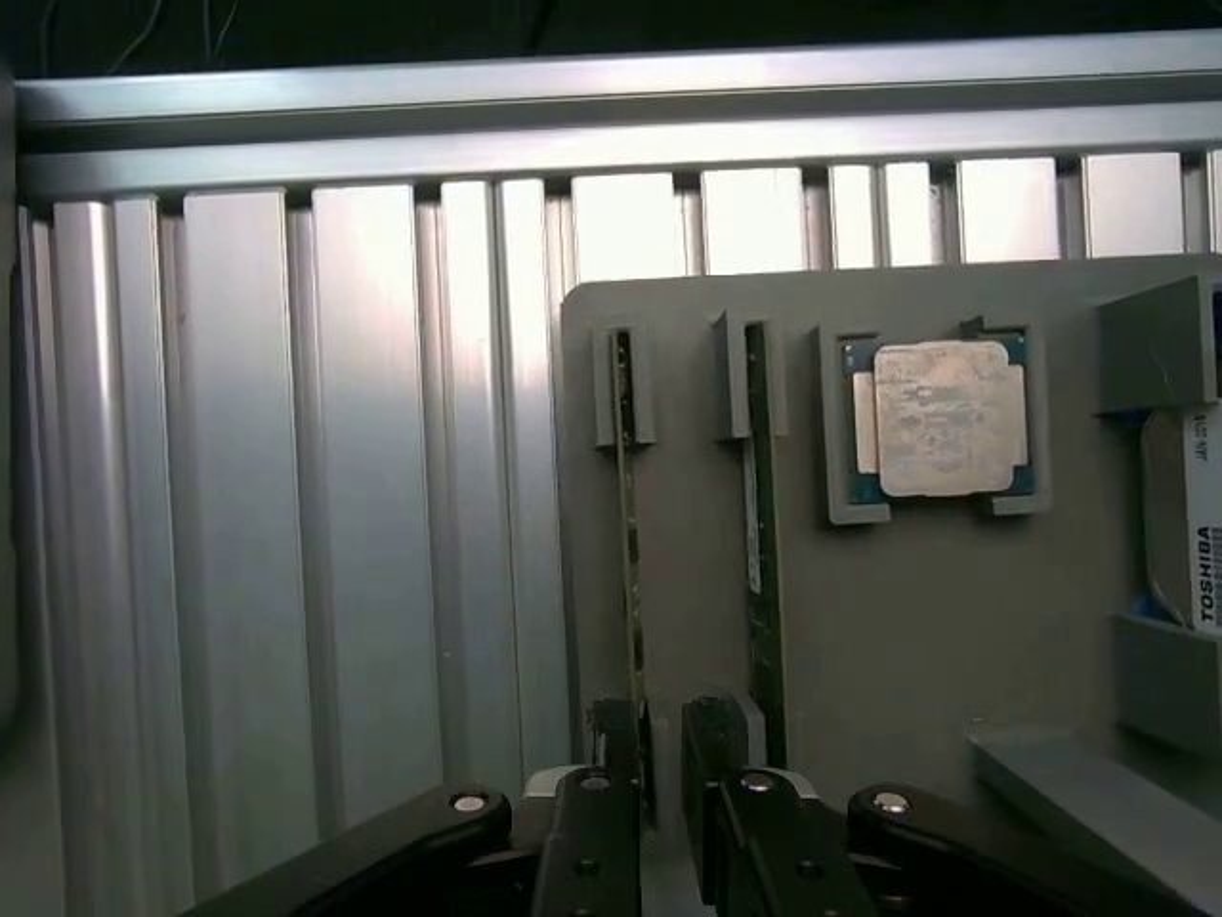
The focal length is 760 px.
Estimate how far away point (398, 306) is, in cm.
23.1
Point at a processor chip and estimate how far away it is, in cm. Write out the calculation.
Position in the image: (940, 423)
Edges: (947, 340), (952, 495)
Apparent span = √((952 - 947)² + (495 - 340)²) = 155 px
True span ≈ 4.3 cm
Distance = focal length × true span / apparent span = 760 × 4.3 / 155 = 21.1 cm
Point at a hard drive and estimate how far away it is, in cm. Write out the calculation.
Position in the image: (1192, 545)
Edges: (1180, 409), (1180, 621)
Apparent span = 621 - 409 = 212 px
True span ≈ 5.9 cm
Distance = focal length × true span / apparent span = 760 × 5.9 / 212 = 21.2 cm
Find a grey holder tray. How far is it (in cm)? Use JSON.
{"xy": [690, 631], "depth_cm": 22.3}
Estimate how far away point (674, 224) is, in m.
0.233
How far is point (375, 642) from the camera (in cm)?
22.9
